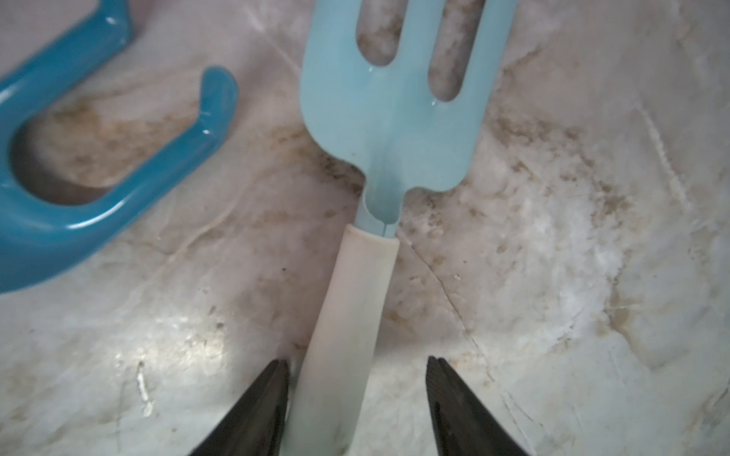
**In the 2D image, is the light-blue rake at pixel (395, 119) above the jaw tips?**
yes

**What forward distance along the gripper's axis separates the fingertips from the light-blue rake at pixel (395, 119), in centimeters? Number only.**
2.5

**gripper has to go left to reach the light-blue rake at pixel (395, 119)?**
no

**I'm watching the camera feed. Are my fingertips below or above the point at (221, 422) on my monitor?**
above

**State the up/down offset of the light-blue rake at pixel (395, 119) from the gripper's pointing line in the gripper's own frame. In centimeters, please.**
up by 8.0

